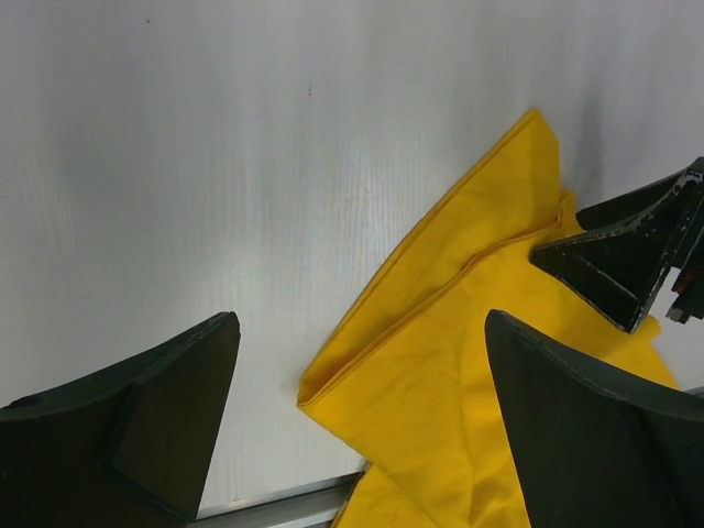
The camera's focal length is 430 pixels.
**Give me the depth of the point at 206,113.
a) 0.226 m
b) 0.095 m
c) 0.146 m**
a

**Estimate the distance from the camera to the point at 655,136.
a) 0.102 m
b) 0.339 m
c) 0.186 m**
b

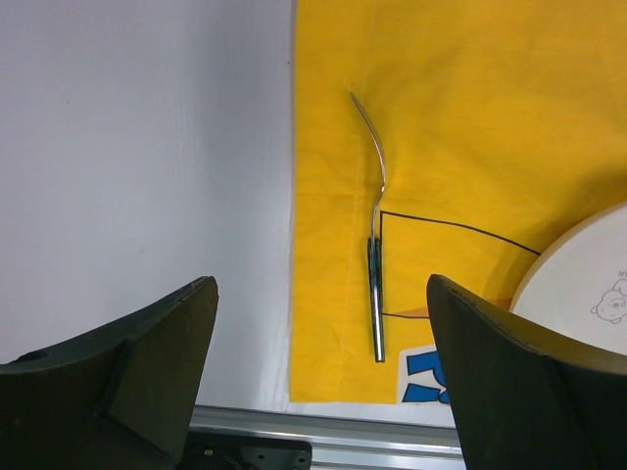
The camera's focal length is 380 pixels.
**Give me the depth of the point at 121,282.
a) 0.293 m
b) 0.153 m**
a

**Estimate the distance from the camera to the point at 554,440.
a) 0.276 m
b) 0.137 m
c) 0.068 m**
c

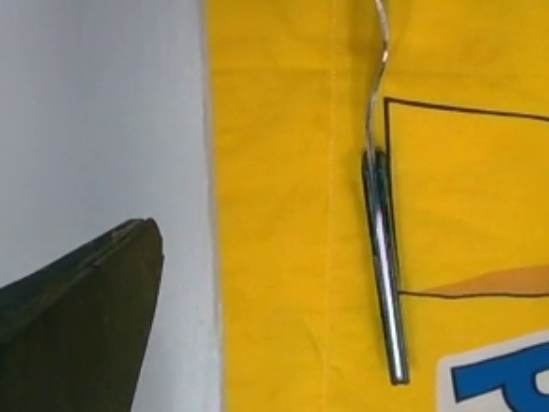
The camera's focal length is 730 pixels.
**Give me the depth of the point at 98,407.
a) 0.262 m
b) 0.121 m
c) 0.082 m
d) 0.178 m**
b

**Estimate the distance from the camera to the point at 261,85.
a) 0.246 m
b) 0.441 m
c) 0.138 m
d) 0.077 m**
a

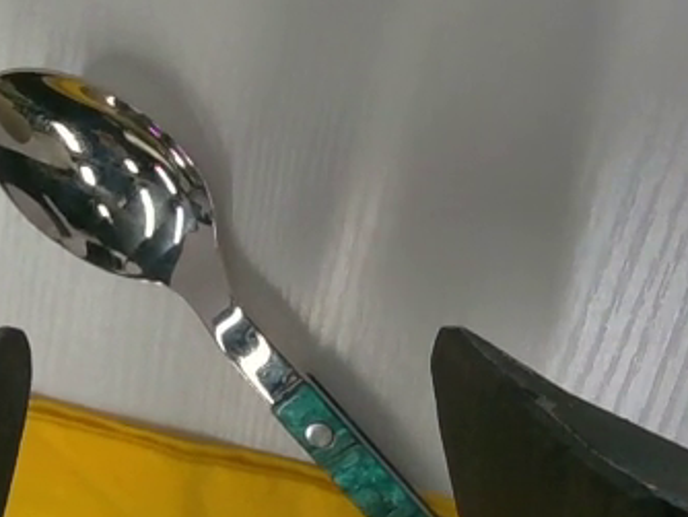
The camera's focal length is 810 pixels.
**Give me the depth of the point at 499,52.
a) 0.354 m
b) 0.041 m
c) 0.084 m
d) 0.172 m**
d

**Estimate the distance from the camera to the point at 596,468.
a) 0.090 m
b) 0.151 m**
a

